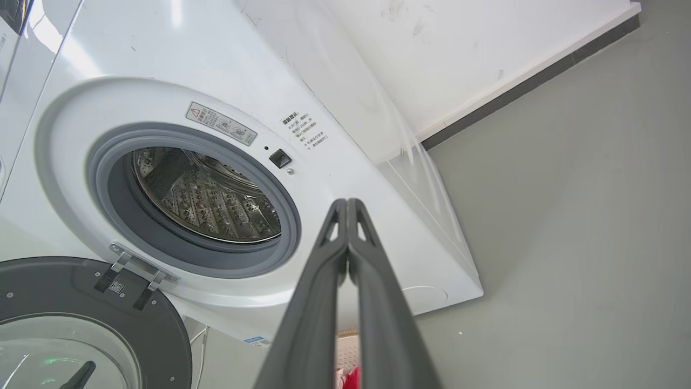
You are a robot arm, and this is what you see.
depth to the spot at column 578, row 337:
411 mm.
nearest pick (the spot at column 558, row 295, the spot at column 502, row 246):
The spot at column 558, row 295.
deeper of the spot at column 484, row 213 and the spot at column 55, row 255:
The spot at column 484, row 213.
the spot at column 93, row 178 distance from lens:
400 mm.
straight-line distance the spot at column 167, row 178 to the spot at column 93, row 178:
236 mm.
